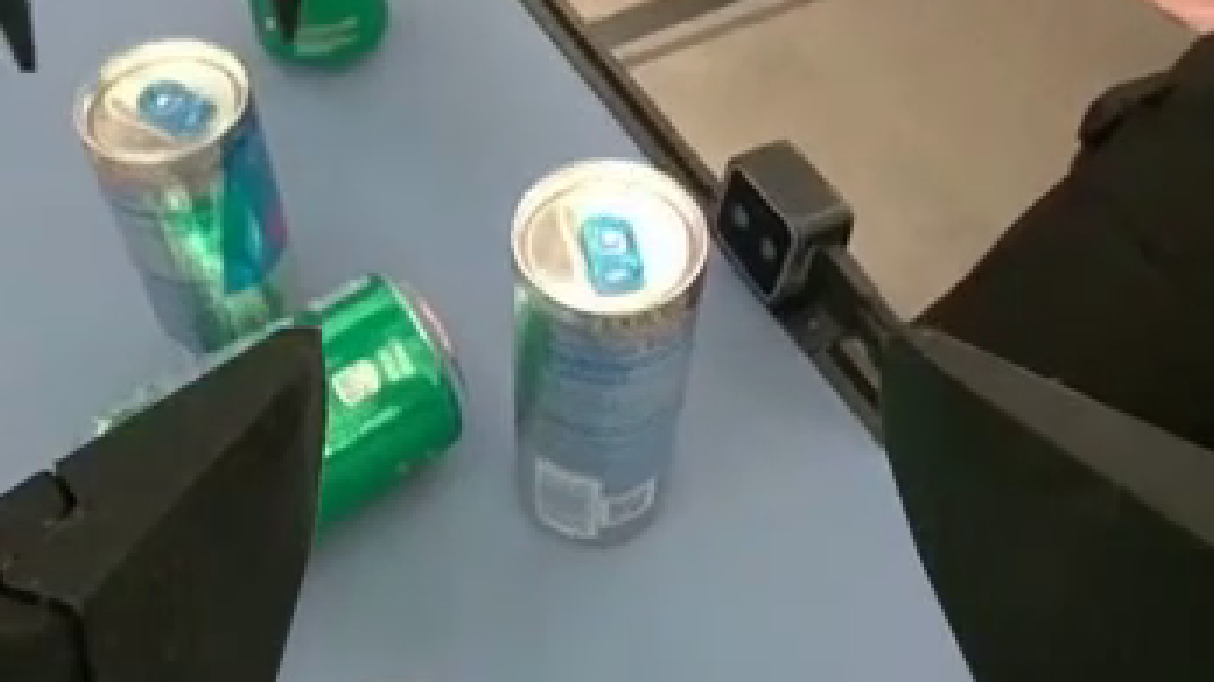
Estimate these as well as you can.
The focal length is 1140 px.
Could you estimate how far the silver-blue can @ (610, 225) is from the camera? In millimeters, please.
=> 309 mm
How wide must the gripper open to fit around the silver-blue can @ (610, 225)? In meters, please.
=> 0.049 m
